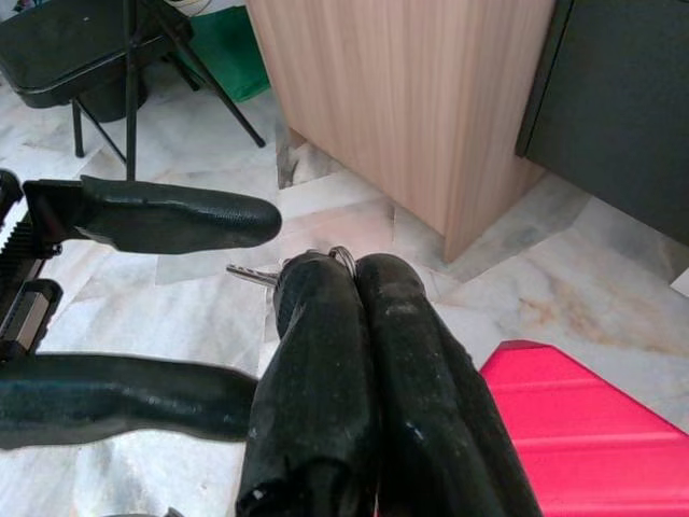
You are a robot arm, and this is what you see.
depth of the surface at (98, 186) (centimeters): 14.3
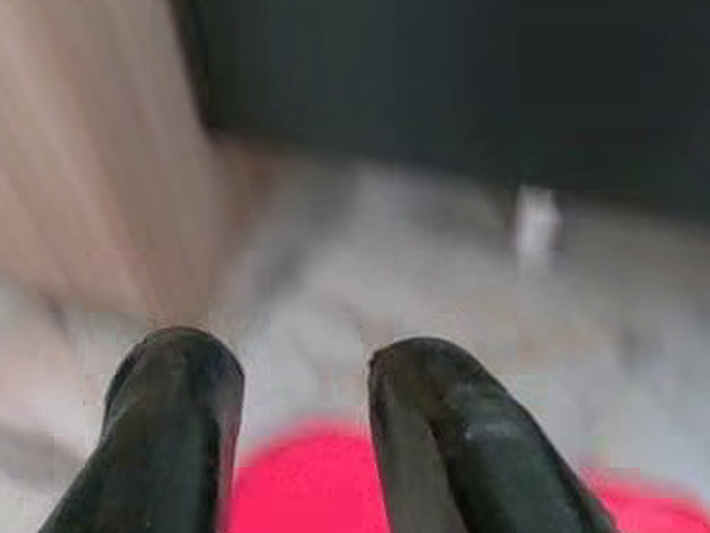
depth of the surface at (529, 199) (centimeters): 90.0
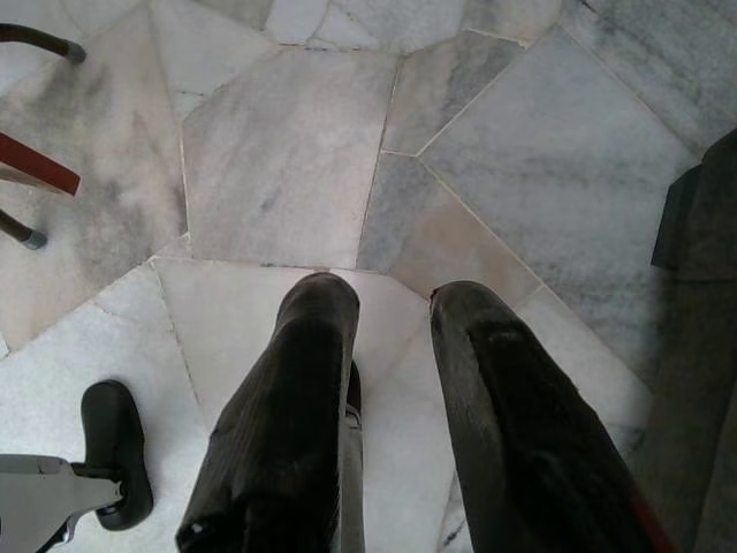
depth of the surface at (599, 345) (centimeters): 64.5
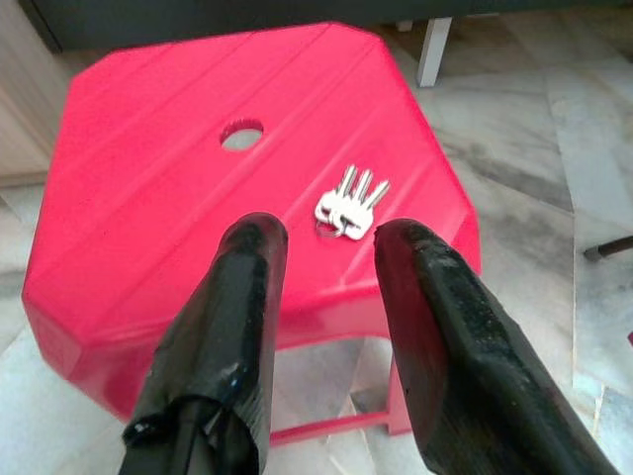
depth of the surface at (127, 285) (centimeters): 22.1
